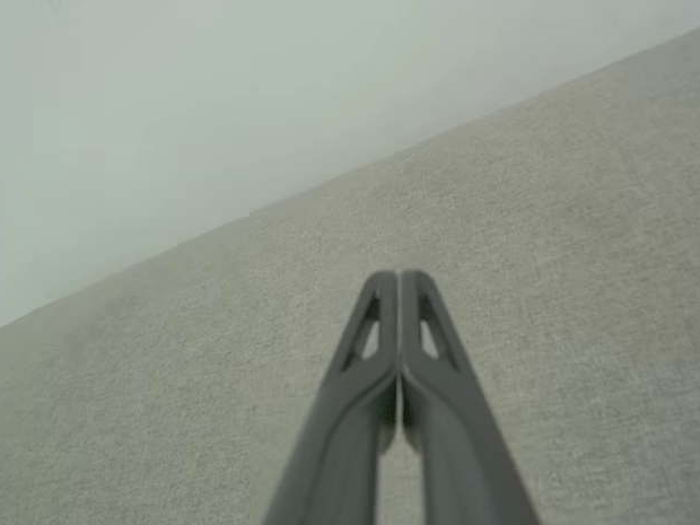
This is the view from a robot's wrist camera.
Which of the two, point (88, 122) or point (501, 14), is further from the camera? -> Point (88, 122)
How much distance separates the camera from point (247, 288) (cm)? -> About 42.1 centimetres
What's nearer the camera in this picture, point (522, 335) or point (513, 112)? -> Point (522, 335)
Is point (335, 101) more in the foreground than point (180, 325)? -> No
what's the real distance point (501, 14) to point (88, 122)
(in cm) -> About 52.9 centimetres
